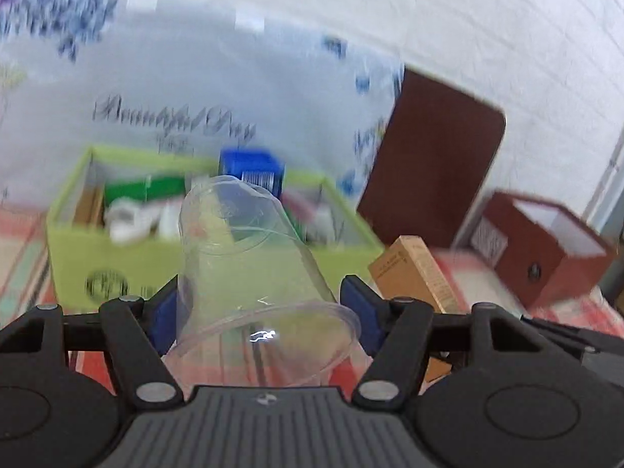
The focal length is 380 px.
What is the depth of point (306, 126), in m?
0.41
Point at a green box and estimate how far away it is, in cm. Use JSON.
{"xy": [94, 253], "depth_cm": 25.5}
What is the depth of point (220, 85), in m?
0.37
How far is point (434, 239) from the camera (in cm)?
54.6
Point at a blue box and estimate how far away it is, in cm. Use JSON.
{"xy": [254, 169], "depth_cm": 34.7}
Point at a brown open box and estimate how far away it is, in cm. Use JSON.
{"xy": [546, 248], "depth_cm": 43.0}
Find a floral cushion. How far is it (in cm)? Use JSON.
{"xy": [180, 80], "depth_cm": 35.9}
